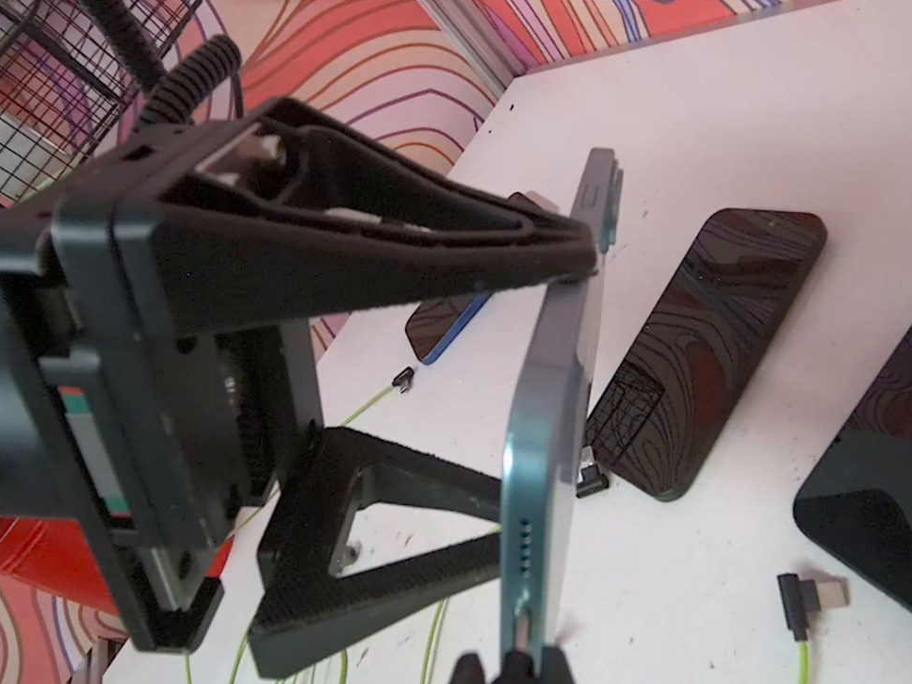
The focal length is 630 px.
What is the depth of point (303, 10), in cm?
66.1
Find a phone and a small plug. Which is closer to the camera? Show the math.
Phone: pixel (658, 416), depth: about 30.8 cm
Small plug: pixel (808, 594), depth: about 22.2 cm
Compare the depths: 22.2 < 30.8
Closer: small plug
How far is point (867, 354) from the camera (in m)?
0.262
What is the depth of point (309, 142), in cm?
14.1
